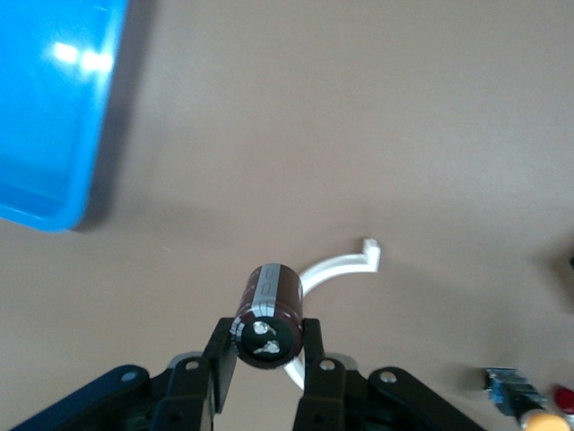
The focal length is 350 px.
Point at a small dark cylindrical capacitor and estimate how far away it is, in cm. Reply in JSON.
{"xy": [267, 323], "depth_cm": 13.6}
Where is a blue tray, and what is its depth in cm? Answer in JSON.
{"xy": [58, 44], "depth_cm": 31.7}
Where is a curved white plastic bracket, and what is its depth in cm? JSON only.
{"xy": [365, 262], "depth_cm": 33.2}
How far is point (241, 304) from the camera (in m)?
0.149
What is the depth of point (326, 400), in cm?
9.3
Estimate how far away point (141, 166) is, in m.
0.338
